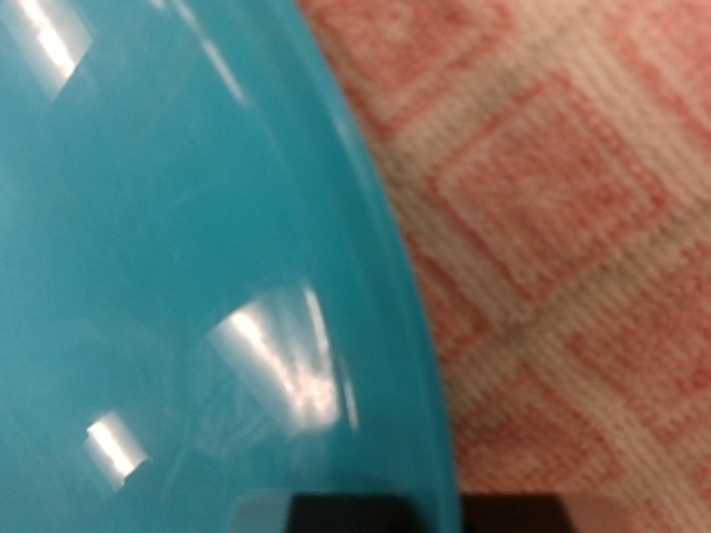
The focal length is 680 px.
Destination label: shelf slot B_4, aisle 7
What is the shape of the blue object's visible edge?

Smoothly curved

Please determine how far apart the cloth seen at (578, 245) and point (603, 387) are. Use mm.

16 millimeters

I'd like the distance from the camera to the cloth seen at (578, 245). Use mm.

70 millimeters

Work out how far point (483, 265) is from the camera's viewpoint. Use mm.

74 millimeters

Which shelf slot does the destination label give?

B_4

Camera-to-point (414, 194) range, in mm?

74 millimeters

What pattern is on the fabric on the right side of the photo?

Checked squares

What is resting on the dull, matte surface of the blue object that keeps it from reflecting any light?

The blue object's surface is actually glossy and shows bright light reflections.

